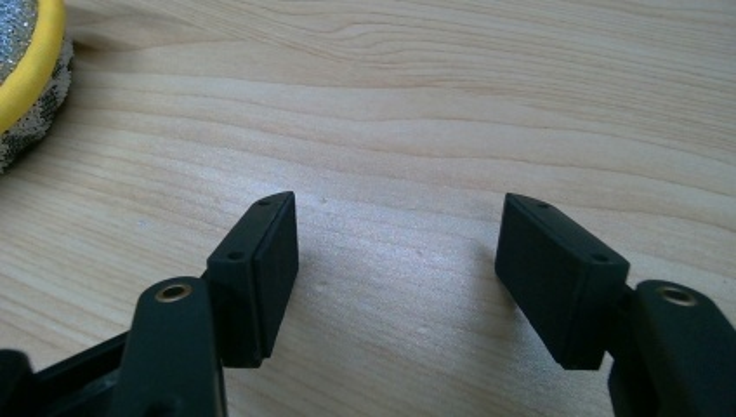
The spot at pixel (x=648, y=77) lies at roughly 15.6 cm from the camera.
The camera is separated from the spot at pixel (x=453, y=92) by 14.9 cm.
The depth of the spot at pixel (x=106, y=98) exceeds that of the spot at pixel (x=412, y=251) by 2.6 cm.
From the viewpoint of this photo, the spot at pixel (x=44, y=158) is 13.0 cm away.
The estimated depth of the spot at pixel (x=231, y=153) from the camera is 13.2 cm.
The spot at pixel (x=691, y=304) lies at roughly 6.1 cm from the camera.
